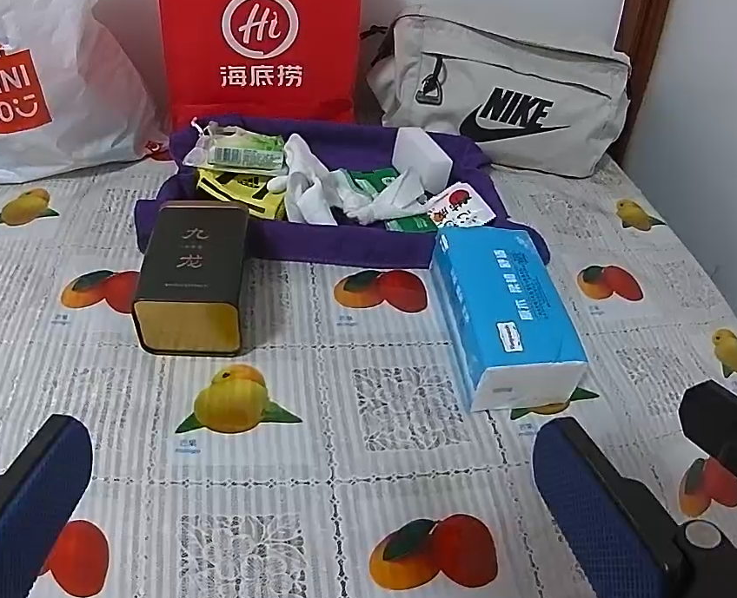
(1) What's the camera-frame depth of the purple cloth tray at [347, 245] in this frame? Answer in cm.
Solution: 48.2 cm.
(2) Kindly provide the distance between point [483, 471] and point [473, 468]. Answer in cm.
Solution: 0.8 cm.
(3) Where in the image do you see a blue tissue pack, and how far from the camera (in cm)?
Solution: [505, 315], 39.2 cm
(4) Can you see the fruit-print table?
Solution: Yes.
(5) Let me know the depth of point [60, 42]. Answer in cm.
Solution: 41.2 cm.
